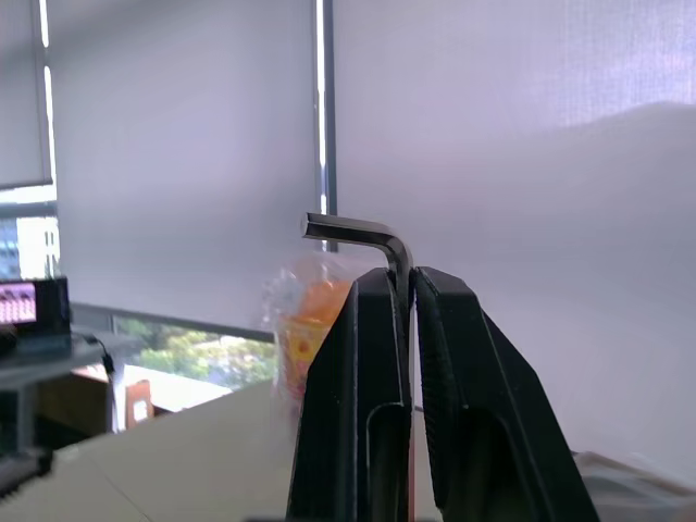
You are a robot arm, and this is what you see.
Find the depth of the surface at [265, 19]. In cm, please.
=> 84.1 centimeters
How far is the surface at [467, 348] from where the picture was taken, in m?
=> 0.067 meters
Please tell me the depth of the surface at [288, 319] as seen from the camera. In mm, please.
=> 537 millimeters
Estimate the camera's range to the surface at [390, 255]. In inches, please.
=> 3.8 inches
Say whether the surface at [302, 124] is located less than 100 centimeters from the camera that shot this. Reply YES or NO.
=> YES
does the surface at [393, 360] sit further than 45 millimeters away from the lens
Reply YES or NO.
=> YES
